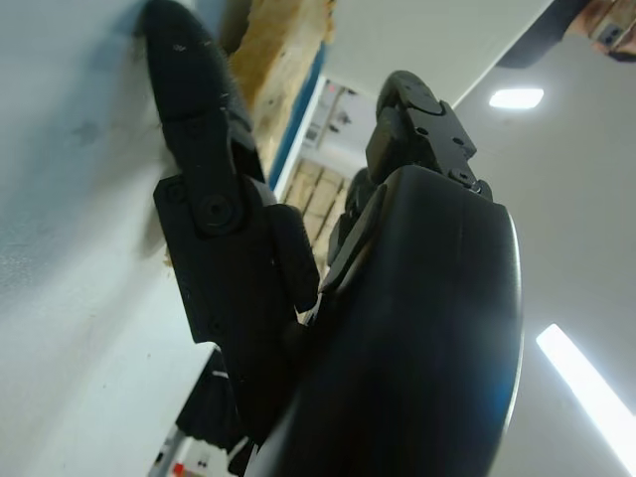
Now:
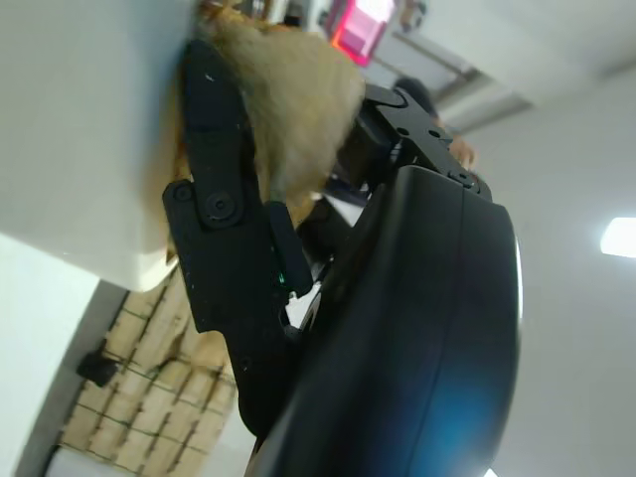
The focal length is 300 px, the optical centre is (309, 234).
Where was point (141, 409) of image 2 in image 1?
hidden
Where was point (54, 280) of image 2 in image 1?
[297, 144]
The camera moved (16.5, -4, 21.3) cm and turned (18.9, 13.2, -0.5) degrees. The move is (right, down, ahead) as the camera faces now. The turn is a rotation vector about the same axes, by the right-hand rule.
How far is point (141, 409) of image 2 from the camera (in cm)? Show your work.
Match in image 1: hidden, so can't triangulate
Depth ≈ 314.1 cm
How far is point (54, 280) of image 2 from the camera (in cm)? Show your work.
Match in image 1: (297, 144)
Lens distortion: small
Without the rotation = (297, 144) rotated by (-18.9, -13.2, 0.5) degrees = (228, 244)
Disparity in x = 228 - 54 = 174 px
Pixels from centre = 228 - 309 = -81 px
Depth = (focal length · move right - pixels from centre · move ahead) / disparity = (300 · 16.5 - (-81) · 21.3) / 174 = (4950 - (-1725.3)) / 174 = 6675.3 / 174 = 38.4 cm
